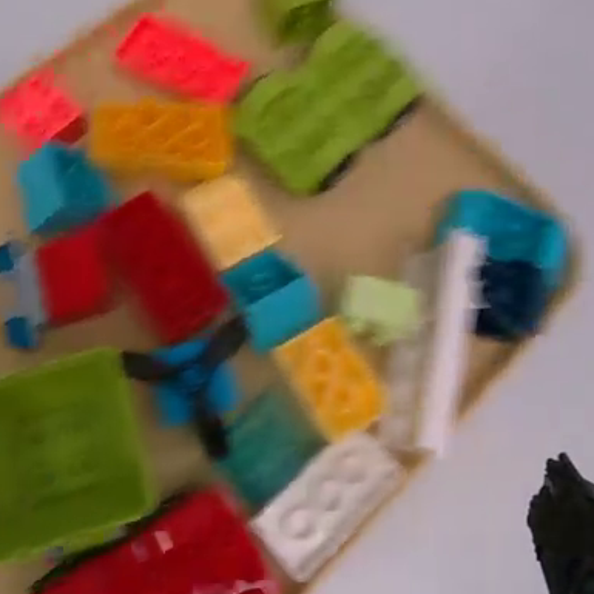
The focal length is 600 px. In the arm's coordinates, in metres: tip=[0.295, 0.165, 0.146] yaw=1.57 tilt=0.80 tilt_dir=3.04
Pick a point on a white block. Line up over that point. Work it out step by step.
White block: pixel (327, 502)
Spot straight below the gripper: (190, 504)
Error right in the picture ≈ 0.060 m
Error up in the picture ≈ 0.000 m
Picture right, in the arm's axes = (cos(yaw), sin(yaw)) = (cos(1.57), sin(1.57)) = (0.001, 1.000)
Picture up, in the arm's axes = (-sin(yaw), cos(yaw)) = (-1.000, 0.001)
Move = error right × picture right + error up × picture up = 0.060 × (0.001, 1.000) + 0.000 × (-1.000, 0.001) = (0.000, 0.060) m
Goal = tip + move = (0.295, 0.165) + (0.000, 0.060) = (0.295, 0.225) m
Length of the move = √(0.000² + 0.060²) = 0.060 m
Lined up before moving (within 0.02 m)? 0.060 ≥ 0.02, so no
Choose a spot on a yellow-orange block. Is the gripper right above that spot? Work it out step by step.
Yellow-orange block: pixel (330, 377)
Spot straight below the gripper: (190, 504)
Error right in the picture ≈ 0.061 m
Error up in the picture ≈ 0.052 m
Picture right, in the arm's axes = (cos(yaw), sin(yaw)) = (cos(1.57), sin(1.57)) = (0.001, 1.000)
Picture up, in the arm's axes = (-sin(yaw), cos(yaw)) = (-1.000, 0.001)
Move = error right × picture right + error up × picture up = 0.061 × (0.001, 1.000) + 0.052 × (-1.000, 0.001) = (-0.052, 0.061) m
Goal = tip + move = (0.295, 0.165) + (-0.052, 0.061) = (0.243, 0.226) m
Length of the move = √((-0.052)² + 0.061²) = 0.080 m
Lined up (within 0.02 m)? 0.080 ≥ 0.02, so no
